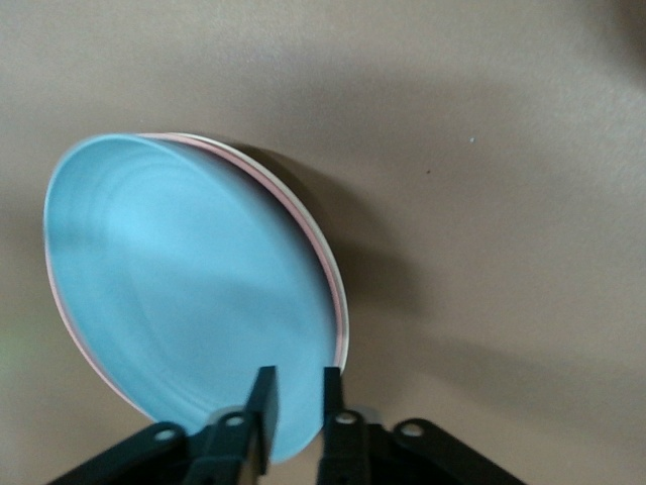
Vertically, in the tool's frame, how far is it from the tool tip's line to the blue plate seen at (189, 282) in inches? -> About 1.1 inches up.
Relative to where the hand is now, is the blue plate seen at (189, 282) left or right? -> Left, no doubt.
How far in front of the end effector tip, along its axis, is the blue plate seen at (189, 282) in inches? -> The blue plate seen at (189, 282) is 3.1 inches ahead.
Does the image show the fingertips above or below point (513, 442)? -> The fingertips appear above point (513, 442) in the image.
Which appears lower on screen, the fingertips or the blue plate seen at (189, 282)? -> In the picture, the fingertips appear lower than the blue plate seen at (189, 282).
